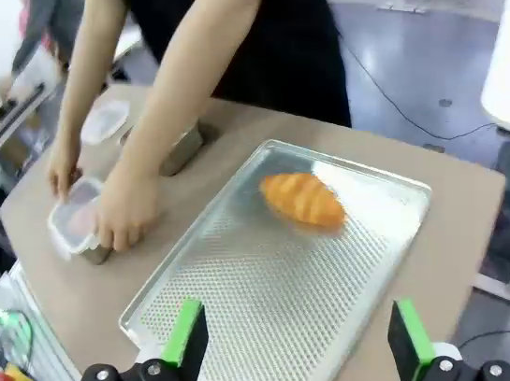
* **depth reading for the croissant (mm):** 456
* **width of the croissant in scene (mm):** 69
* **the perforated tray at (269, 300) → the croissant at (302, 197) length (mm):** 144
